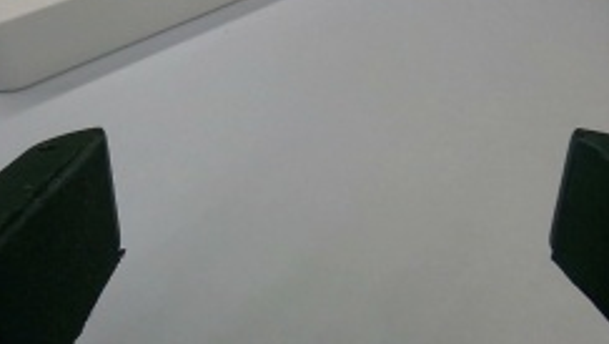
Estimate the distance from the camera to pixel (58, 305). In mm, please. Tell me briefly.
80 millimeters.

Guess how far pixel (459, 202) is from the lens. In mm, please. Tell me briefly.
Depth: 192 millimeters.

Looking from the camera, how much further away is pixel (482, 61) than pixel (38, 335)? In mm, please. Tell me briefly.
Around 174 millimeters, I think.

